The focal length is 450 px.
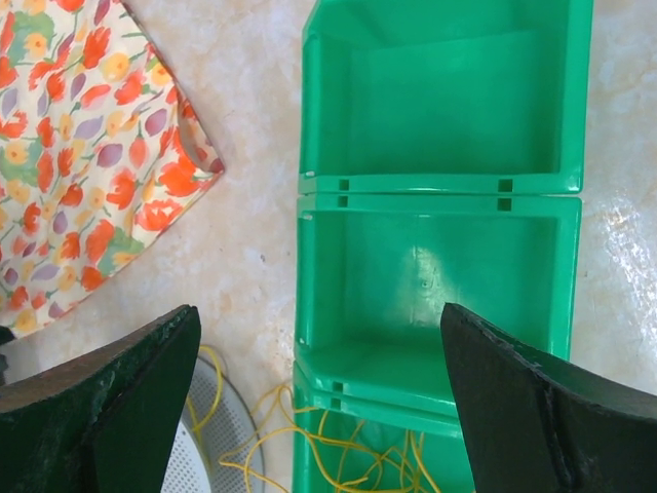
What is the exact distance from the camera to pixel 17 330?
496 millimetres

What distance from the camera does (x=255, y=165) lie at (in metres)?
0.379

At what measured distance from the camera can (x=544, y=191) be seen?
0.216 m

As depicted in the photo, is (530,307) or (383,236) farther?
(383,236)

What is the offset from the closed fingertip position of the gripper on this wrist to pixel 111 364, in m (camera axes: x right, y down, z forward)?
(-0.041, 0.002, -0.059)

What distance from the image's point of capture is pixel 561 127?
216 millimetres

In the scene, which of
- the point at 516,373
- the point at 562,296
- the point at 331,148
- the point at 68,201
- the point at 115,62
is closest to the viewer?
the point at 516,373

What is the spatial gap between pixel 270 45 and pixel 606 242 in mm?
291

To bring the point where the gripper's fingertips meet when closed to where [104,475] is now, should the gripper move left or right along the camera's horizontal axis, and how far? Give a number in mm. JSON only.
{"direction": "left", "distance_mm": 40}

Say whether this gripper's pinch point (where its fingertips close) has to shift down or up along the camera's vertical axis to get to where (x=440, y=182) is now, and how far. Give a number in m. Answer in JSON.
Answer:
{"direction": "up", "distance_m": 0.056}

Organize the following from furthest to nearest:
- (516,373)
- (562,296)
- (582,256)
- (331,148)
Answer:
(331,148)
(582,256)
(562,296)
(516,373)

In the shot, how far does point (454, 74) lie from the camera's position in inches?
12.10

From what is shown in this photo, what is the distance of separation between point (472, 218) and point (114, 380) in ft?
0.871

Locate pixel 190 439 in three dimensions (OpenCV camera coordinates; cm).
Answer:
(-10.4, 14.5, 33.2)

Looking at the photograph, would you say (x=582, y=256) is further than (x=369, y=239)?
No

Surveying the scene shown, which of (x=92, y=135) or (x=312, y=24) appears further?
(x=92, y=135)

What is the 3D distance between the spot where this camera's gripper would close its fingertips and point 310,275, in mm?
165

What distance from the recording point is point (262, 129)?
0.375 meters

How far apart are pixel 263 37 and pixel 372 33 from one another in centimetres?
11.1

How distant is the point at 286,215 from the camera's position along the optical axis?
36.8 cm

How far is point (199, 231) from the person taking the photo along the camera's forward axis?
408 millimetres

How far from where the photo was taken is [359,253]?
342mm

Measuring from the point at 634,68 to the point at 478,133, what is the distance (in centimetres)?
9.6

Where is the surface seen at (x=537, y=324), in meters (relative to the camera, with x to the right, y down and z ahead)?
(0.138, 0.051, 0.291)

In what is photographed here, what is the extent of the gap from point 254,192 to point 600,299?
269 millimetres

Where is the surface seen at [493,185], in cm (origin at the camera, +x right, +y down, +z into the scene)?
(8.4, -3.1, 22.7)

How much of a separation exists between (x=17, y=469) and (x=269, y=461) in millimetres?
363
